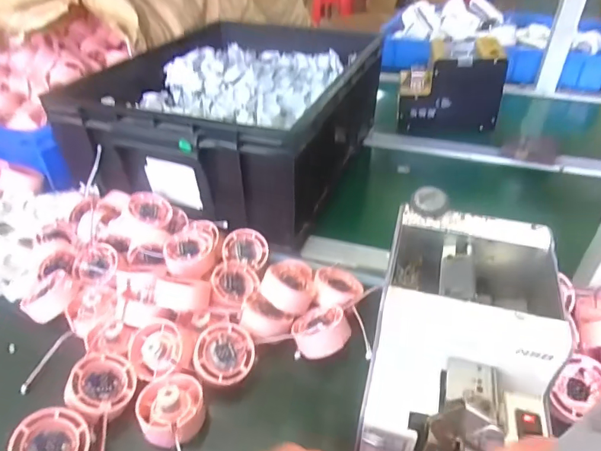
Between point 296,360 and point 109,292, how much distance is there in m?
0.213

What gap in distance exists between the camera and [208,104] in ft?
2.316

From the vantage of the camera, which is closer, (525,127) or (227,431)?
(227,431)

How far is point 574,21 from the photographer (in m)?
0.913

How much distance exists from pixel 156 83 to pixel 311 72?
27.3 centimetres

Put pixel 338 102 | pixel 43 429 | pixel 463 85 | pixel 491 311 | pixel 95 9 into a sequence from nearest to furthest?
1. pixel 491 311
2. pixel 43 429
3. pixel 338 102
4. pixel 95 9
5. pixel 463 85

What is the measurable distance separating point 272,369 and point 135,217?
24.3 centimetres

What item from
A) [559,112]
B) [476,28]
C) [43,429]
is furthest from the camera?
[476,28]

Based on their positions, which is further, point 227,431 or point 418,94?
point 418,94

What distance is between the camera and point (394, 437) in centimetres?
30.3

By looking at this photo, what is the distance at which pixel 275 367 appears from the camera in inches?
17.71

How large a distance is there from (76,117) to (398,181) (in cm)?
63.8

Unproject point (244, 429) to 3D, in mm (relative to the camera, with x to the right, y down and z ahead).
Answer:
(-57, 207, 452)

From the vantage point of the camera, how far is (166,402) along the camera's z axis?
370 mm

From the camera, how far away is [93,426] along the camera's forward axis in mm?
364

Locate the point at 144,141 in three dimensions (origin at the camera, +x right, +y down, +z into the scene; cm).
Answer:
(-18.6, -10.0, 53.1)

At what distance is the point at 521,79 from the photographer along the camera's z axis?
1063 mm

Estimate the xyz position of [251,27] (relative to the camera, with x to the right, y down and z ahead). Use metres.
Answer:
(-0.109, -0.435, 0.975)

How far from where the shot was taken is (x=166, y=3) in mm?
827

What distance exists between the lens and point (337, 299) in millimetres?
461

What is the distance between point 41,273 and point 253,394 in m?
0.269

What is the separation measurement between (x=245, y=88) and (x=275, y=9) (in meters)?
0.687

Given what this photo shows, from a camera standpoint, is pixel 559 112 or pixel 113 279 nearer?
pixel 113 279
